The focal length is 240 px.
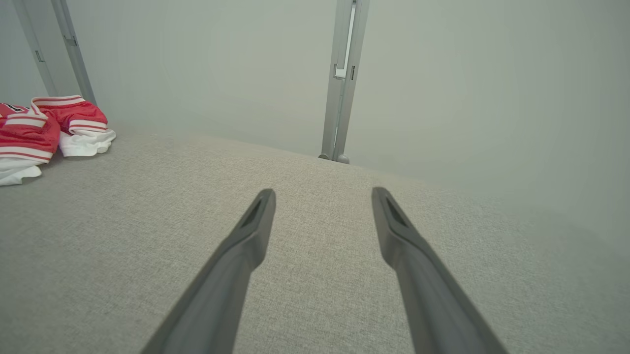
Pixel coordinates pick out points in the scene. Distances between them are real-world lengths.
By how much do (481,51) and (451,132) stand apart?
0.657 feet

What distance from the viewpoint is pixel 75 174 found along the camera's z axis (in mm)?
330

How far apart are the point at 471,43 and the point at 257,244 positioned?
0.686 m

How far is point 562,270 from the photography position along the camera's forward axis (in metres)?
0.270

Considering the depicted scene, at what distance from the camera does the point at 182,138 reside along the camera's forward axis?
47.2cm

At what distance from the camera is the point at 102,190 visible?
304 millimetres

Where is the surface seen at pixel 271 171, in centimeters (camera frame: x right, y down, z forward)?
(-6.8, -0.7, 38.4)

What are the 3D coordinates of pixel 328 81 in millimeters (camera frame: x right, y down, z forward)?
(38, -263, 673)

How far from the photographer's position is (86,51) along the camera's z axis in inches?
33.78

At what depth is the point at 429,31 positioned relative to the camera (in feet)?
1.839

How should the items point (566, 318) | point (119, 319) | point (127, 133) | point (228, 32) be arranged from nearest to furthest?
point (119, 319) → point (566, 318) → point (127, 133) → point (228, 32)

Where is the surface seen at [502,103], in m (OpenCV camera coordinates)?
(0.462, -0.177, 0.581)

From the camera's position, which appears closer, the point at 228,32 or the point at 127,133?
the point at 127,133

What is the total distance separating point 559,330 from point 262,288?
27.1 cm

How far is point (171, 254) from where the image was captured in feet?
0.757

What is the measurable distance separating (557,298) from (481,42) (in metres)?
0.547

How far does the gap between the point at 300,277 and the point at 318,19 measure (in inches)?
24.61

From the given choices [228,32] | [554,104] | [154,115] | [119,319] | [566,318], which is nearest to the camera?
[119,319]

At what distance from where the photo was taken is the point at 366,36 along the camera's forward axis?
1.977 feet

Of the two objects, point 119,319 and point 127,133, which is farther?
point 127,133

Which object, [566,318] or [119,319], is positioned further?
[566,318]

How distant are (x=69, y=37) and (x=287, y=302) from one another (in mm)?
1241

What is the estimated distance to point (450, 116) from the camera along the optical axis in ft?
2.065
